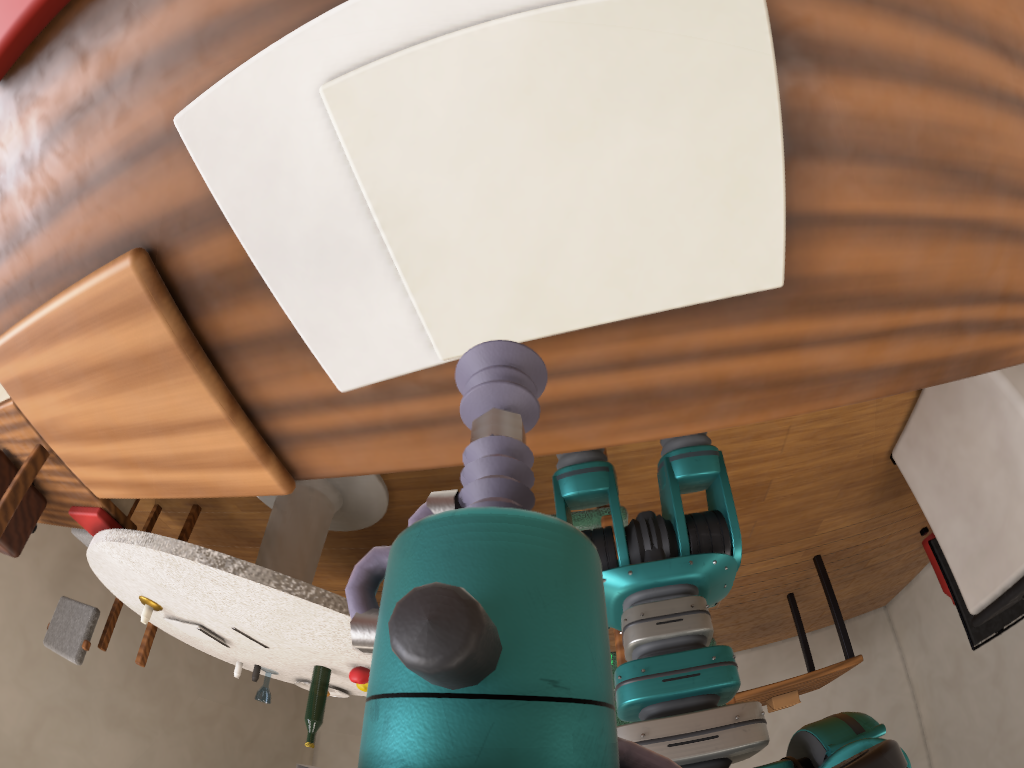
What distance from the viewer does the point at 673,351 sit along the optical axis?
27.9 centimetres

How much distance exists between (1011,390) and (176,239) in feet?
6.791

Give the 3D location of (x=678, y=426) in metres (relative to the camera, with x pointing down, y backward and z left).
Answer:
(0.031, -0.323, -0.122)

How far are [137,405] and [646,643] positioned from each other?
0.608 metres

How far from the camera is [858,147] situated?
0.183 meters

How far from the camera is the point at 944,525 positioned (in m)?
1.302

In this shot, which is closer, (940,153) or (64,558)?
(940,153)

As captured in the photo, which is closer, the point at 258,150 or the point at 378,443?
the point at 258,150

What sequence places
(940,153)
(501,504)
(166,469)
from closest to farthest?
(501,504), (940,153), (166,469)

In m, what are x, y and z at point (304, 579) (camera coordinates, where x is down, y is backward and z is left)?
(0.720, -1.486, 0.764)

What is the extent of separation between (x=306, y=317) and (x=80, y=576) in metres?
3.442

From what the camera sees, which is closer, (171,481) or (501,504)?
(501,504)

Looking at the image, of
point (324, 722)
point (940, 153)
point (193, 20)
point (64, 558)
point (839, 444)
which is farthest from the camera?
point (324, 722)

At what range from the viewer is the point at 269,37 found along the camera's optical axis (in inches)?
6.16

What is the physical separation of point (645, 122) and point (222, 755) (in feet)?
15.628

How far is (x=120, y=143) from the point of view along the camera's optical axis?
0.178 metres

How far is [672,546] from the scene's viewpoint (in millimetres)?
622

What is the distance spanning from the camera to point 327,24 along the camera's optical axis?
5.77 inches

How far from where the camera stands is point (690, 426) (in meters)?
0.324

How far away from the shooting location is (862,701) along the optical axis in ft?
9.617

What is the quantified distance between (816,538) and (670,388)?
2779mm

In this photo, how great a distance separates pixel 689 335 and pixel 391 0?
0.798 feet

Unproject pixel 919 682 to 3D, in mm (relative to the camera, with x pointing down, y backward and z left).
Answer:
(3040, -2682, -4150)
